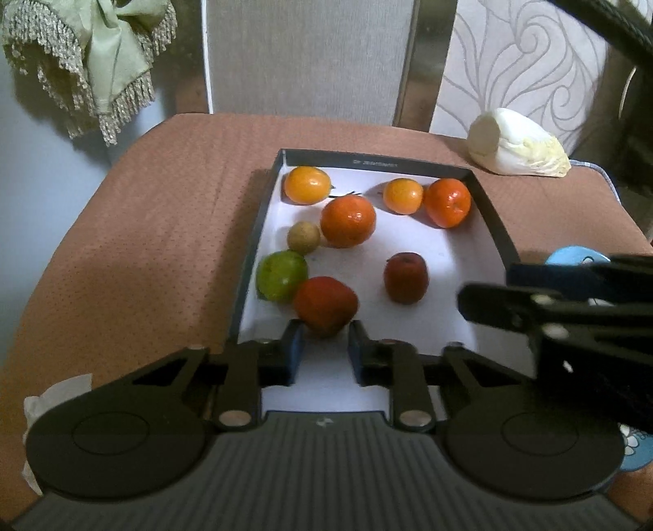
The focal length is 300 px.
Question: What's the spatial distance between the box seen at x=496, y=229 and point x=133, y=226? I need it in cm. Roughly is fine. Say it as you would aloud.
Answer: thirty centimetres

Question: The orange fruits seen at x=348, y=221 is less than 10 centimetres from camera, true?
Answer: no

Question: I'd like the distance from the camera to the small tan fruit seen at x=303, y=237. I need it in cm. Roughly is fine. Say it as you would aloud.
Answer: twenty-one centimetres

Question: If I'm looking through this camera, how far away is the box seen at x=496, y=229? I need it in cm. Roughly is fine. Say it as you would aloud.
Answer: twenty-one centimetres

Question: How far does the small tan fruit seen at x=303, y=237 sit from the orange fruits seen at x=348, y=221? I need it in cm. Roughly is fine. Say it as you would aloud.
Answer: three centimetres

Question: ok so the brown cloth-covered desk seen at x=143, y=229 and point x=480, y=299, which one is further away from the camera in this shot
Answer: the brown cloth-covered desk seen at x=143, y=229

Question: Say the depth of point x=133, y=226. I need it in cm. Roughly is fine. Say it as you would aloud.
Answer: twenty-three centimetres

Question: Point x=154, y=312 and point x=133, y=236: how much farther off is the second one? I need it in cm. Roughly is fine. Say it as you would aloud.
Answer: four centimetres

